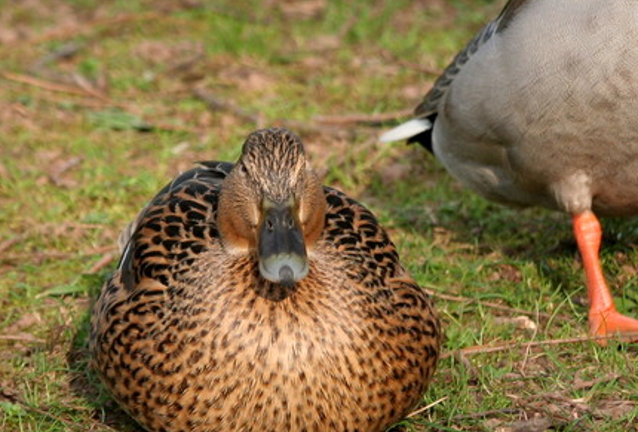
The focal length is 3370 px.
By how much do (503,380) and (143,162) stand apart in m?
2.77

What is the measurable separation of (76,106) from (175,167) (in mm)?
873

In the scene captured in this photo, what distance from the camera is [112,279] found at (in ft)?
24.3

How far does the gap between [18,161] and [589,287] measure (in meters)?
2.47

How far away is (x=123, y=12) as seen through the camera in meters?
12.1

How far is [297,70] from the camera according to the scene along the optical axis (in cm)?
1118

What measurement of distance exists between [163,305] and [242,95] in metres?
4.07

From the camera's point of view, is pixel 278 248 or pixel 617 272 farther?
pixel 617 272

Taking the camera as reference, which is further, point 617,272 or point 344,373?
point 617,272

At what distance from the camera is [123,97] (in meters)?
10.9

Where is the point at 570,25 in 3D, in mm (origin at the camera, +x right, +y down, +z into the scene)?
(570, -431, 7657)

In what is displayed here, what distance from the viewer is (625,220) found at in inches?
372

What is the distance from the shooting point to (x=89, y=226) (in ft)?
30.3

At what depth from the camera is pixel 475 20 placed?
1180 centimetres

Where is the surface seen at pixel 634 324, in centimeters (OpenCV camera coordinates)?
(74, 25, 791)

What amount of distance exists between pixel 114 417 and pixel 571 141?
128 cm

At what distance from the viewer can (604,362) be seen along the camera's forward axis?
24.8ft

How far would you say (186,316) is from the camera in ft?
21.8

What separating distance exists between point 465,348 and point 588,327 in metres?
0.37

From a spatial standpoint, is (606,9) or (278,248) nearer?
(278,248)

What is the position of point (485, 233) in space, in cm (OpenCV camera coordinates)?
(46, 5, 922)
